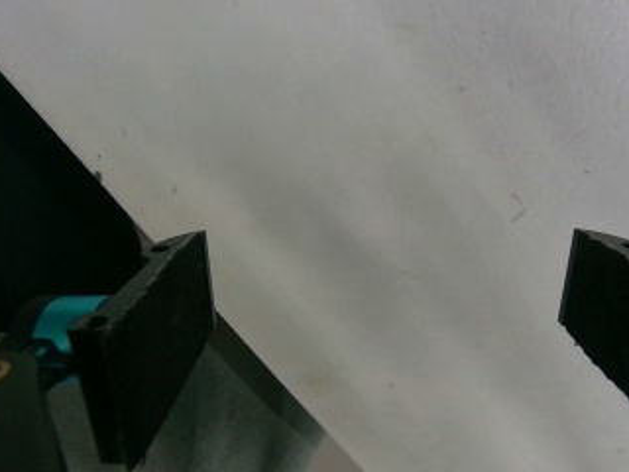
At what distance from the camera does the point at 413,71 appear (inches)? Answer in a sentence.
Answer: Along the camera's viewing axis, the point at 413,71 is 4.6in out.
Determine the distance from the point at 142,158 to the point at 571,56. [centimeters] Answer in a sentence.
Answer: The real-world distance between the point at 142,158 and the point at 571,56 is approximately 12.5cm.
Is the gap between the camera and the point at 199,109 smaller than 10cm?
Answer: no
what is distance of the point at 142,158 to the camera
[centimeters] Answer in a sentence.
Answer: In this image, the depth of the point at 142,158 is roughly 13.3cm.
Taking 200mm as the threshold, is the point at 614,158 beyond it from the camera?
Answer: no
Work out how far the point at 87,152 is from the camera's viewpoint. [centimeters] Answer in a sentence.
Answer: Along the camera's viewing axis, the point at 87,152 is 13.5cm out.
